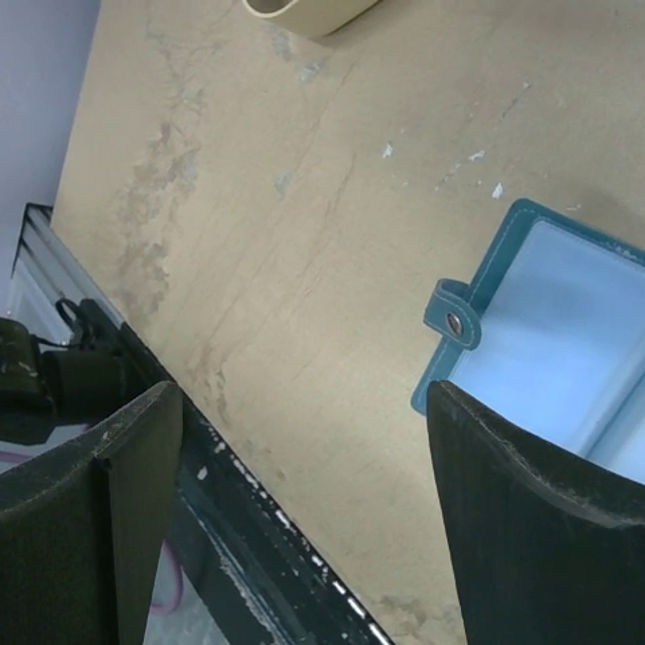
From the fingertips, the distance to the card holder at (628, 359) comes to 0.14 meters.
